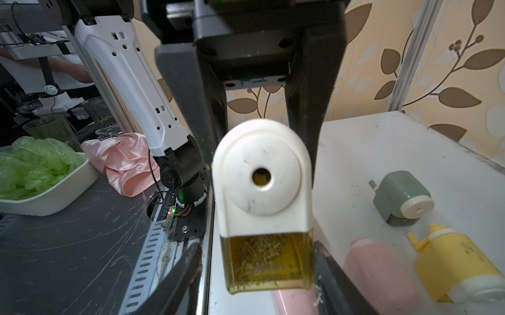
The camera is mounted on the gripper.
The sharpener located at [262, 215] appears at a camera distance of eight centimetres.
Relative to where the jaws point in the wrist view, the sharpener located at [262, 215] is three centimetres up.
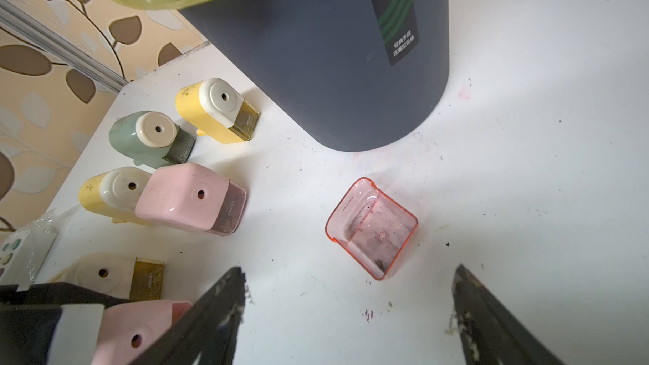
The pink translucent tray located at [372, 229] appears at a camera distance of twenty-one centimetres.
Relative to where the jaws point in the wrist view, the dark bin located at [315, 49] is seven centimetres up.
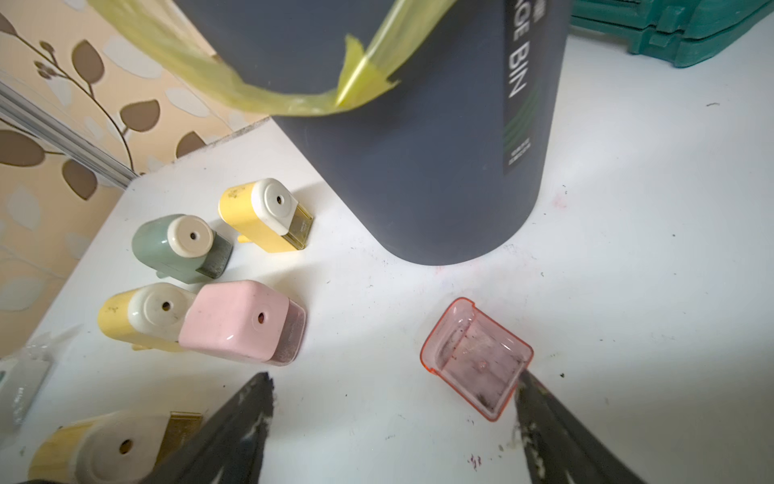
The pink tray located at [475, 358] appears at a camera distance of twenty-one centimetres.
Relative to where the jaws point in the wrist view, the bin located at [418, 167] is five centimetres up.
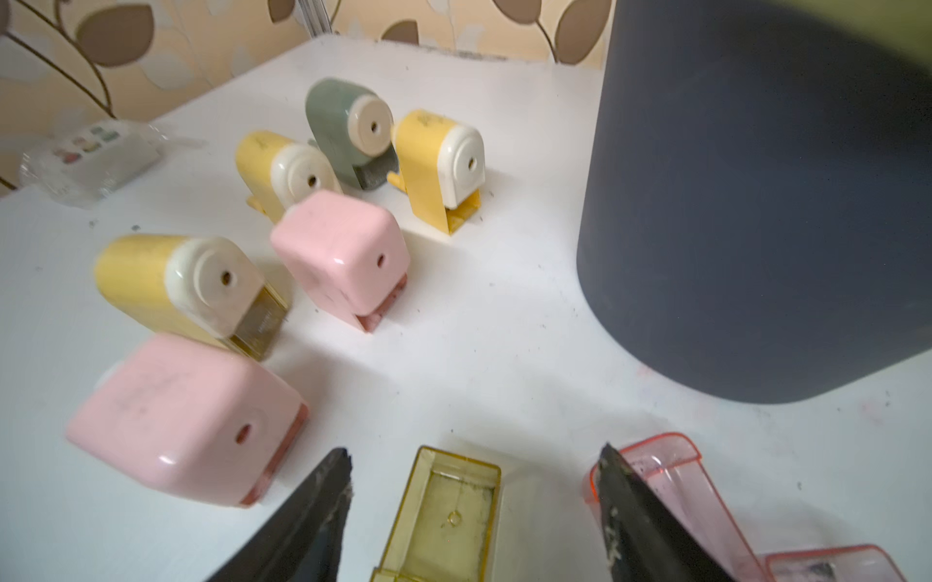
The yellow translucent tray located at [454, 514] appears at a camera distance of seventeen centimetres.
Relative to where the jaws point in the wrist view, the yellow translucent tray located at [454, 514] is nine centimetres down.
